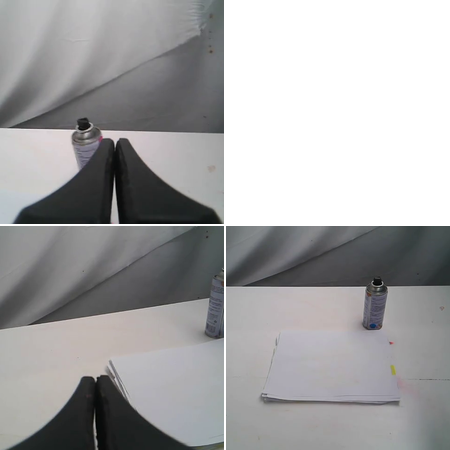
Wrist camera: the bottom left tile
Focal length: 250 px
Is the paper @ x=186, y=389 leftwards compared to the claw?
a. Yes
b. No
b
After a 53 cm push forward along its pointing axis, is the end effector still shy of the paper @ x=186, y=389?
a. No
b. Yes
a
